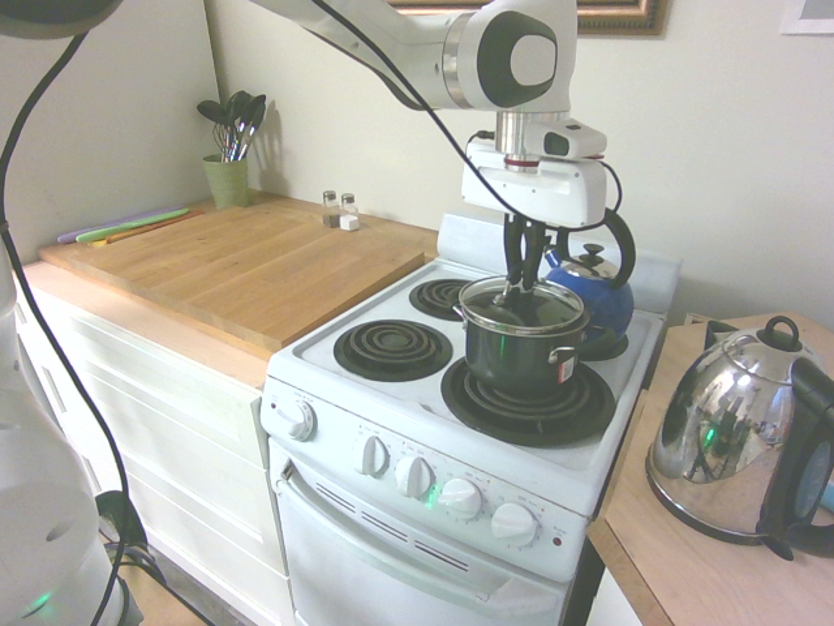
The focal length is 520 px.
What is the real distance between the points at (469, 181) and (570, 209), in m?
0.159
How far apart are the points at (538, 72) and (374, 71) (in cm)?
17.4
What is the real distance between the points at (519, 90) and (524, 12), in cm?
7.3
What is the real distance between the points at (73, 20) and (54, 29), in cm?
1.2
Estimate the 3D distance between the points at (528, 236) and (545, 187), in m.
0.071
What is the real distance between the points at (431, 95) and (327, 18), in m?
0.176
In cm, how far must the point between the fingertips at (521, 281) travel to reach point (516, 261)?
3.1
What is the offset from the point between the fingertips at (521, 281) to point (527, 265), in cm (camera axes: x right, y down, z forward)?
0.1, -1.8, -2.9
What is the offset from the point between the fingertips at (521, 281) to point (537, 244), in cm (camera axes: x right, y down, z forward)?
1.2, -4.4, -4.0
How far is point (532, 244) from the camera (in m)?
0.650
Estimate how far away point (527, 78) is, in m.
0.501
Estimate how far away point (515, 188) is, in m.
0.636
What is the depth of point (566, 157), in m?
0.553
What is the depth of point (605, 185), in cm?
57.5
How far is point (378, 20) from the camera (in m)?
0.511
